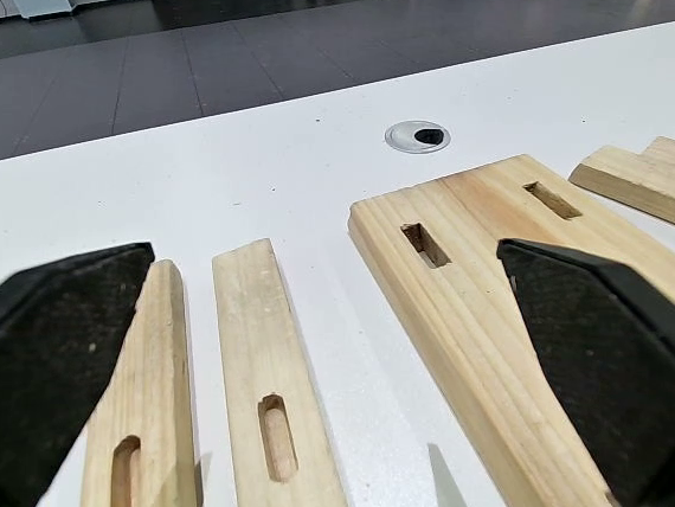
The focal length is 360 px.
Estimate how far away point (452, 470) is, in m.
0.149
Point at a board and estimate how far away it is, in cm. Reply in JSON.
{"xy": [285, 472], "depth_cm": 14.1}
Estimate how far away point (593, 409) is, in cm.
6.5
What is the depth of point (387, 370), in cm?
18.4
